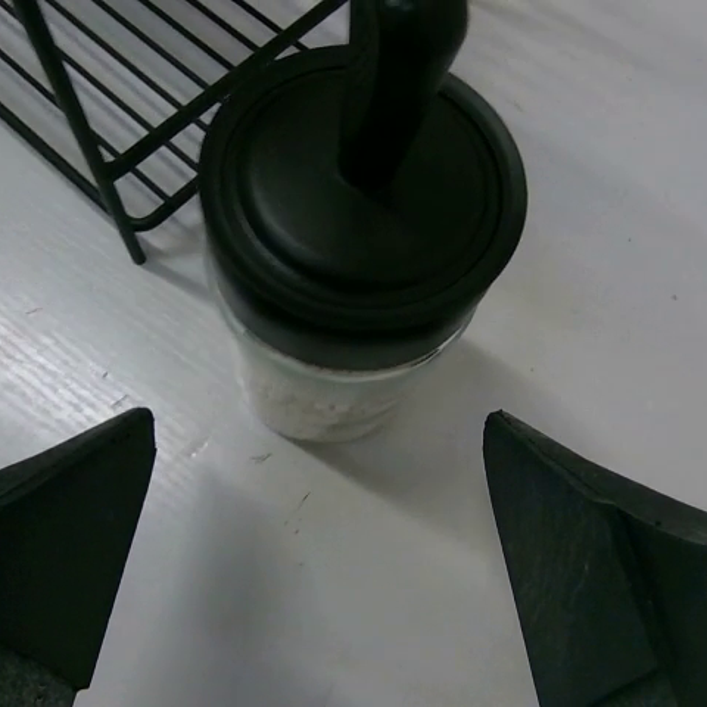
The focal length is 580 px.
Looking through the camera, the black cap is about 0.10 m away.
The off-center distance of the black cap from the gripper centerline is 0.01 m right.
